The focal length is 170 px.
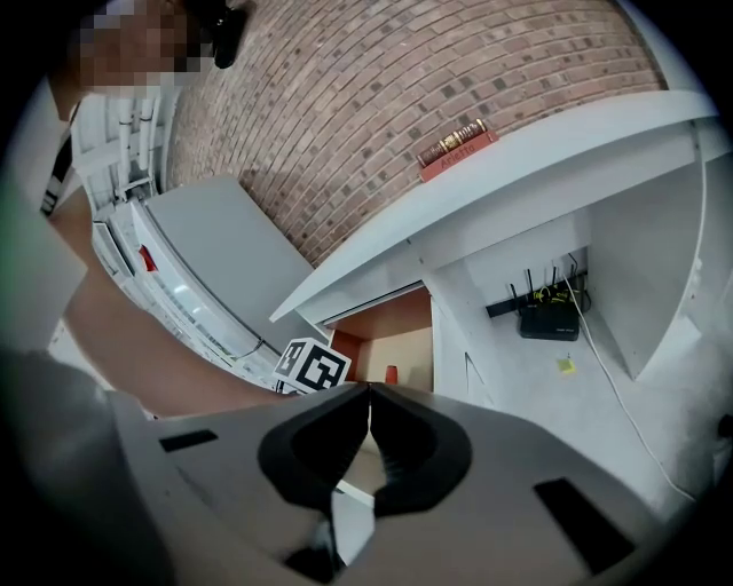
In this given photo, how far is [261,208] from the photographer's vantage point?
87.8 cm

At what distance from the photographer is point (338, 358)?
0.725 feet

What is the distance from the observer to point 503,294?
684mm

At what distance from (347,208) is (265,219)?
473 mm

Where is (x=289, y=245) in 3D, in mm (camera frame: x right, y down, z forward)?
(-443, -291, 890)

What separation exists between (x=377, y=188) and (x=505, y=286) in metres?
0.704

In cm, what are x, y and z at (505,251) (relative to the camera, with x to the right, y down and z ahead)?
(52.4, -17.9, 55.2)

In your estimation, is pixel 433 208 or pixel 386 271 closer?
pixel 433 208

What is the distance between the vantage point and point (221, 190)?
64.9cm

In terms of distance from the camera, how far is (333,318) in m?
0.406

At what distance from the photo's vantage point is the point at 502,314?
0.755m

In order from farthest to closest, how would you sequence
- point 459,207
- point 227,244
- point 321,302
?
point 227,244, point 321,302, point 459,207

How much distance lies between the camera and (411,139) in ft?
1.609

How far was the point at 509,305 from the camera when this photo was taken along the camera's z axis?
0.715m

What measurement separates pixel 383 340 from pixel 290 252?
0.740 m

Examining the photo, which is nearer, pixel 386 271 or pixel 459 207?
pixel 459 207

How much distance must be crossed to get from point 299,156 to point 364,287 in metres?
0.788

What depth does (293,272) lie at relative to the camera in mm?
866

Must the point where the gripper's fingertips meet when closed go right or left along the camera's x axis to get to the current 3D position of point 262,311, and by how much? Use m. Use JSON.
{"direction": "left", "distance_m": 0.453}

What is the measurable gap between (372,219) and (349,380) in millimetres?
624

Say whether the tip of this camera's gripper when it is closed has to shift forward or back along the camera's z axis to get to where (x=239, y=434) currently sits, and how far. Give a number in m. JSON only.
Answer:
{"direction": "back", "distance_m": 0.065}

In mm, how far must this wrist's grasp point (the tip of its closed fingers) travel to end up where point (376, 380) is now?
319

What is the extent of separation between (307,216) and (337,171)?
0.960 feet

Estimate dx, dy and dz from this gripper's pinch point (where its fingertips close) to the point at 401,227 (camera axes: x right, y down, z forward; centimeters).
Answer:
(3.5, -11.4, 3.6)

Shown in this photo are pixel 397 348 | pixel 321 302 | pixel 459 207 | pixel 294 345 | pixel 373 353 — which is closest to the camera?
pixel 459 207

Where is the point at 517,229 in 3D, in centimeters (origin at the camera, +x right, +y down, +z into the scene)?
(17.2, -8.0, 15.8)

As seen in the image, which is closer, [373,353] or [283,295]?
[373,353]
